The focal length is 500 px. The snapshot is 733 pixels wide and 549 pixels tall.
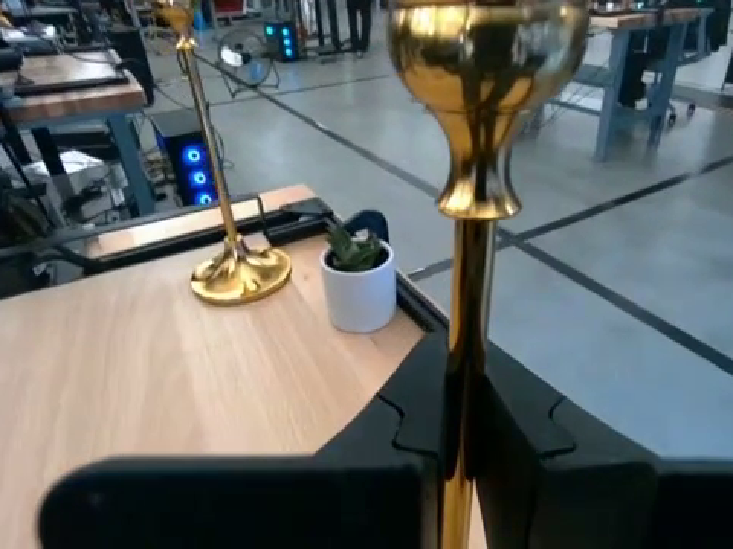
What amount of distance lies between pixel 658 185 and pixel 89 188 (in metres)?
3.109

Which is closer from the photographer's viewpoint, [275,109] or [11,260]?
[11,260]

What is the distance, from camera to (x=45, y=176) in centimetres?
287.9

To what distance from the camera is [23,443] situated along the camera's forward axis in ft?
0.792

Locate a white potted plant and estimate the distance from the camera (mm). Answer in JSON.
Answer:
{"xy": [361, 278], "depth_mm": 483}

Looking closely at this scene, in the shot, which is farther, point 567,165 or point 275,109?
point 275,109

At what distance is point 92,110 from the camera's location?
1.634 m

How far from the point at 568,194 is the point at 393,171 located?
1.095 meters

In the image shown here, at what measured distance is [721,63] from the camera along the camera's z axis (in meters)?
4.124

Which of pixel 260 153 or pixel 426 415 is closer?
pixel 426 415

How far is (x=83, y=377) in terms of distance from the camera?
27.7 centimetres

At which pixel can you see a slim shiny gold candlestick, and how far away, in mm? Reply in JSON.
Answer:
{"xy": [463, 229], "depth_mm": 78}

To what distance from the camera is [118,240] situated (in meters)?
0.711

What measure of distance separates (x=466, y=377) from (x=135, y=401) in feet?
0.717

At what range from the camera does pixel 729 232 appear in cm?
222.7

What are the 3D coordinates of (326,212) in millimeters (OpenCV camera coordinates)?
(-55, -89, 716)

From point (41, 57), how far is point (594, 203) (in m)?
2.675

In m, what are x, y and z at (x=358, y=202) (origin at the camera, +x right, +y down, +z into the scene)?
(-0.039, -0.411, 2.824)

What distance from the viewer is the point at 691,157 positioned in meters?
3.018
